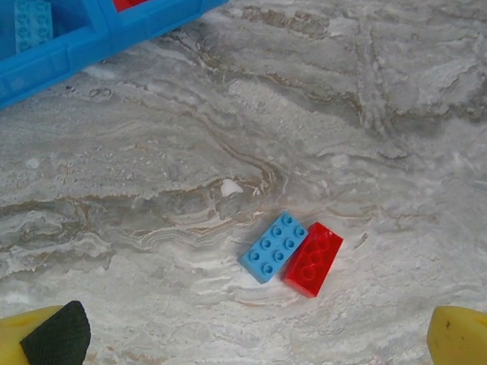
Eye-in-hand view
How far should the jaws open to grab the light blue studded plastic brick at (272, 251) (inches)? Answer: approximately 1.3 inches
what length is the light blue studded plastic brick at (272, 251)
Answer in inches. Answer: approximately 2.6 inches
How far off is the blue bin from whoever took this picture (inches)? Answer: approximately 12.0 inches
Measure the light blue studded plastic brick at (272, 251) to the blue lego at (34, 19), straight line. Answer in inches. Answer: approximately 12.4 inches
